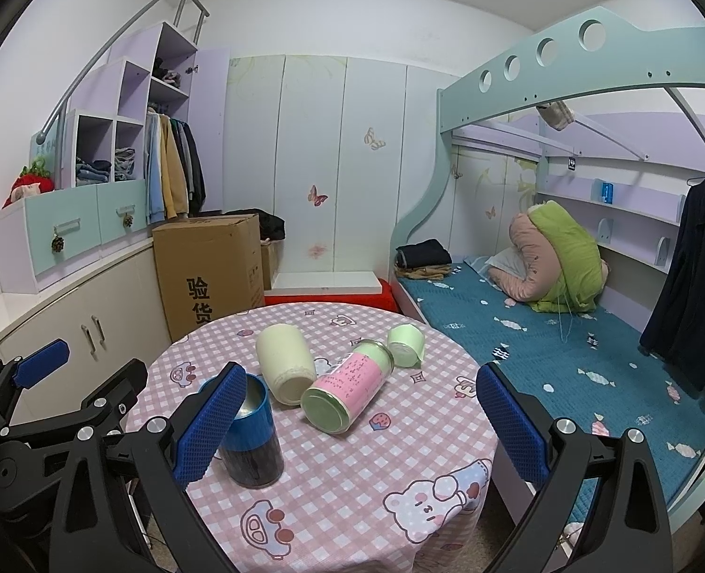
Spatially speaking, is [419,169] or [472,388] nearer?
[472,388]

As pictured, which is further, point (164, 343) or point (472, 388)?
point (164, 343)

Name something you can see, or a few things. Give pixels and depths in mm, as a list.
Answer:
- pink-labelled cup (347, 392): 316 mm

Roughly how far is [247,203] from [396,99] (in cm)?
118.3

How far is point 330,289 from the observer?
1.655 metres

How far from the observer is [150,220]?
1.132 meters

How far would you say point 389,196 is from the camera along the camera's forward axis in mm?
1821

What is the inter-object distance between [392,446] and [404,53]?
6.952 feet

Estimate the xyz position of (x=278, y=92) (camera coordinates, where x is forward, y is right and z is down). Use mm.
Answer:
(1498, -479, -1228)

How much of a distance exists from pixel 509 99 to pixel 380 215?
1128mm

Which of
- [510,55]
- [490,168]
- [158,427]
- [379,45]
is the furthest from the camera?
[490,168]

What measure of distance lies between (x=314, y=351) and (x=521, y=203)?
209.1 cm

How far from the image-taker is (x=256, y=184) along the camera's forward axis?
1.699 meters

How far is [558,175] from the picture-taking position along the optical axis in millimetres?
1623

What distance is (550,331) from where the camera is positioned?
3.594 feet

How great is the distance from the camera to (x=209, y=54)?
1246mm

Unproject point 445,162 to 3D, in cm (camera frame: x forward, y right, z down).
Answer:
(173.2, 61.0, -82.0)

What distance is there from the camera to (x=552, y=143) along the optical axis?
4.381 ft
